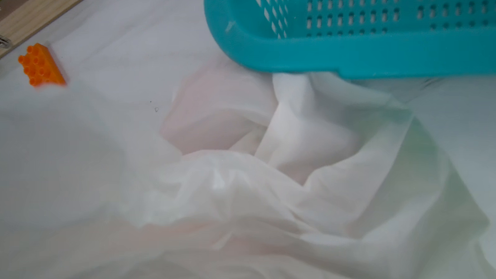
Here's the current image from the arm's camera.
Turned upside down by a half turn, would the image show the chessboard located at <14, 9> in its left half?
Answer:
no
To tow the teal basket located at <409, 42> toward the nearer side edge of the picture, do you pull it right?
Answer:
yes
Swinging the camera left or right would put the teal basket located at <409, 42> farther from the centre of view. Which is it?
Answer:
left
